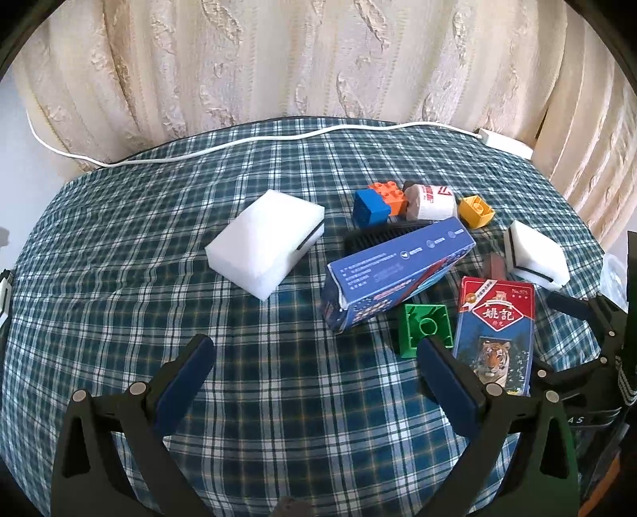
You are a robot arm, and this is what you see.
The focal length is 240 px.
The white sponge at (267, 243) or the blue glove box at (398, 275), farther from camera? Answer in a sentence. Of the pair the white sponge at (267, 243) and the blue glove box at (398, 275), the one farther out is the white sponge.
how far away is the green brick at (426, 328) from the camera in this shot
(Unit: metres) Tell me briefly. The depth of the green brick at (426, 328) is 0.145 m.
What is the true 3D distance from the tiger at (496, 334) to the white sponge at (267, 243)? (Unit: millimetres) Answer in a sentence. The direct distance between the tiger at (496, 334) and the white sponge at (267, 243) works out to 168 mm.
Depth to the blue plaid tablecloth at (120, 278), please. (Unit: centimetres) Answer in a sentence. The blue plaid tablecloth at (120, 278) appears at a camera distance of 18.5 cm.
